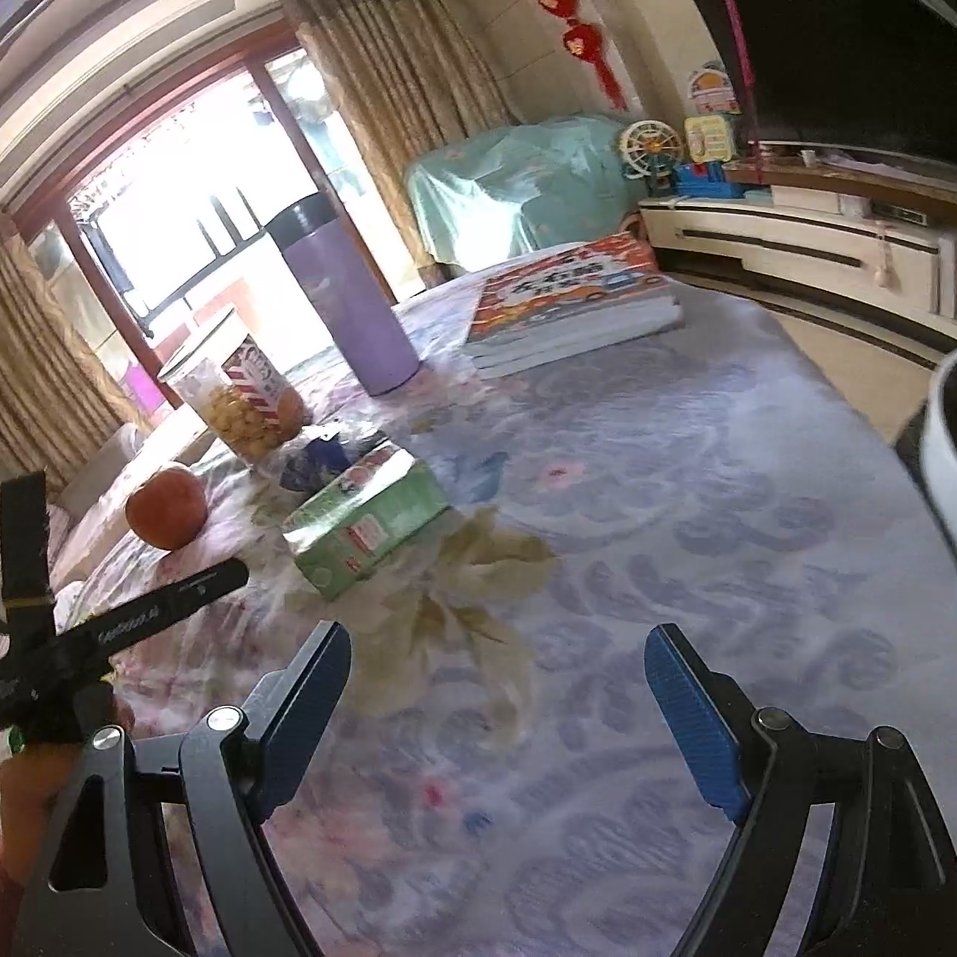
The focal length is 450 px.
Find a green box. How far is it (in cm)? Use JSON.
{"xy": [388, 496], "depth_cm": 22.2}
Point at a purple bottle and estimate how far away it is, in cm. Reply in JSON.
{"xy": [319, 250], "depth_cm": 31.1}
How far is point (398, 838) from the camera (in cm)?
12.5
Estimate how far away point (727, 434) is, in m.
0.190
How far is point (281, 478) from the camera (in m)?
0.306
